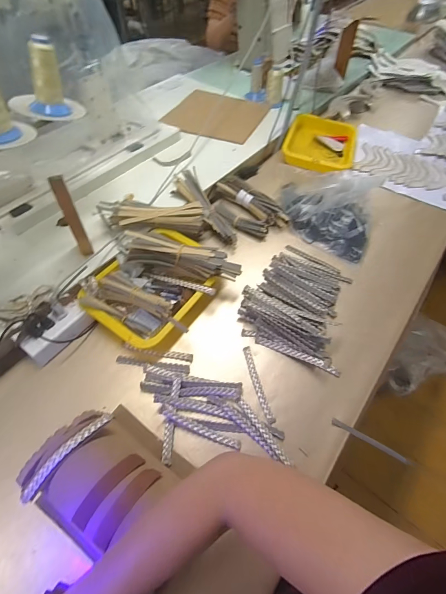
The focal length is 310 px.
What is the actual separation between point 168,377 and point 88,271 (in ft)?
0.85

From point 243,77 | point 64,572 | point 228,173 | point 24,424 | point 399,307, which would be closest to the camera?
point 64,572

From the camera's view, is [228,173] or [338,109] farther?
[338,109]

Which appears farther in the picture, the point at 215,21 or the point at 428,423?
the point at 215,21

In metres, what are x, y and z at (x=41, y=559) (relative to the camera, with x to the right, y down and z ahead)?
(-0.235, 0.340, 0.402)

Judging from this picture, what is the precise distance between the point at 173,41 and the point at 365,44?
0.78m

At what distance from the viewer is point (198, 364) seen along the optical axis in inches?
22.00

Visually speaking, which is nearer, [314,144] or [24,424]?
[24,424]

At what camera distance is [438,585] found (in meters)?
0.17

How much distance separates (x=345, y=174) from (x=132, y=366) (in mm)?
608

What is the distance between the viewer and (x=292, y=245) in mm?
728

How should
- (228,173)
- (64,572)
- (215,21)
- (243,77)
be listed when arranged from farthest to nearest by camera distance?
(215,21)
(243,77)
(228,173)
(64,572)

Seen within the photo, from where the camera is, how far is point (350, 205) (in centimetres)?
72.2

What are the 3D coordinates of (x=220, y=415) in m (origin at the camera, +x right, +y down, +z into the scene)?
(-0.004, 0.193, 0.506)

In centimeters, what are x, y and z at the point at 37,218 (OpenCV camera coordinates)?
(-41.6, -17.5, 69.6)

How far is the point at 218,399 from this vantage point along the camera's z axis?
1.687 ft

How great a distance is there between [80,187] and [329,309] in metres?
0.64

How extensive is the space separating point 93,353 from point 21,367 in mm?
123

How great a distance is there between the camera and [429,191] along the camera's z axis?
0.85 metres

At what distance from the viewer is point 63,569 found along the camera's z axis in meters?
0.39

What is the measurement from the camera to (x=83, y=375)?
55.2cm

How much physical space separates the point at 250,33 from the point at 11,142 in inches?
39.06

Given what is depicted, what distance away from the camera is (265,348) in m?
0.57
